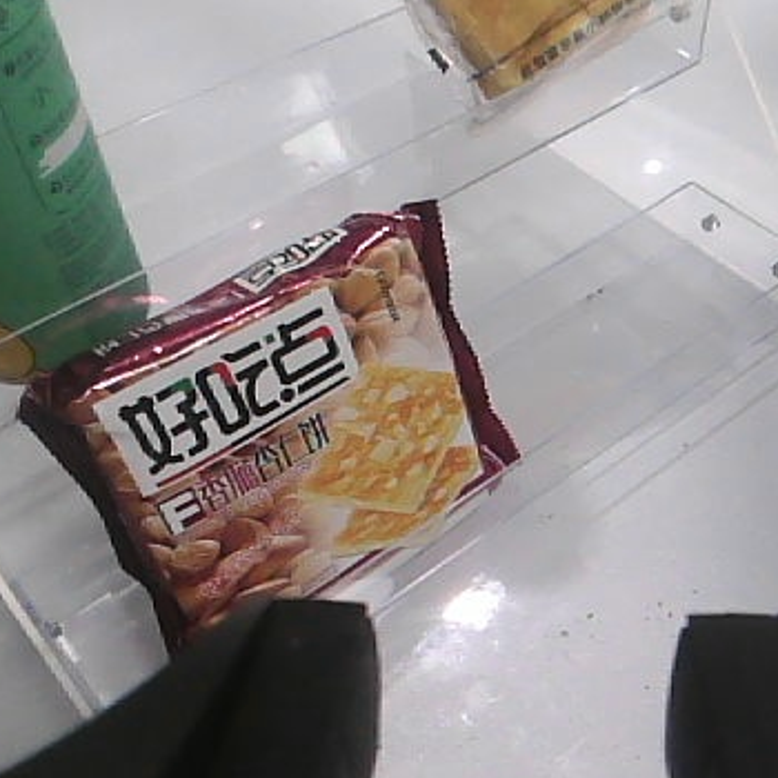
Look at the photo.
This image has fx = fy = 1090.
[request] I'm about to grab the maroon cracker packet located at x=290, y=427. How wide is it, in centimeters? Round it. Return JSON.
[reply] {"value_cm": 14}
